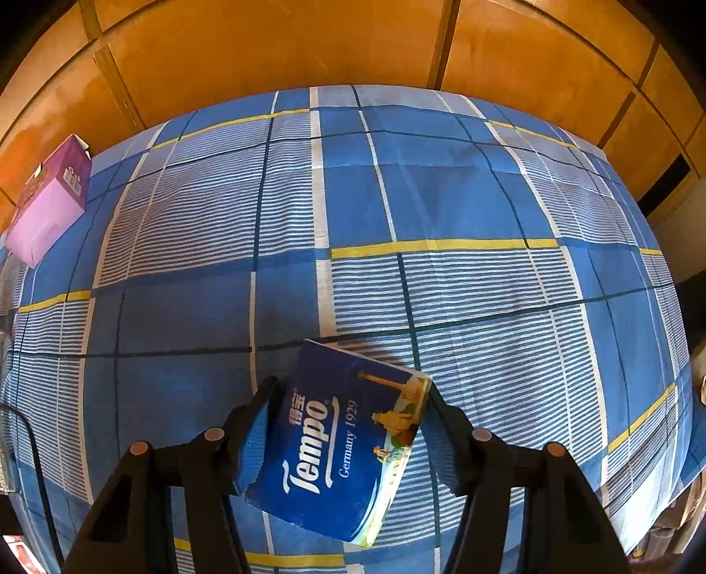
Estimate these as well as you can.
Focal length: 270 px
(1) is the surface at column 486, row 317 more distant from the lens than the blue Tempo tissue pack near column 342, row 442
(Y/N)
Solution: Y
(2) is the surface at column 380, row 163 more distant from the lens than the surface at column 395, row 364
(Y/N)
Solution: Y
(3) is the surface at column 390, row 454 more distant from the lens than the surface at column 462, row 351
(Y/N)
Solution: N
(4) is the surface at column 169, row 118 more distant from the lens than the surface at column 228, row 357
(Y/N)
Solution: Y
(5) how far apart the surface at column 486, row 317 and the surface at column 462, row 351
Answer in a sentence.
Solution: The surface at column 486, row 317 and the surface at column 462, row 351 are 2.5 cm apart.
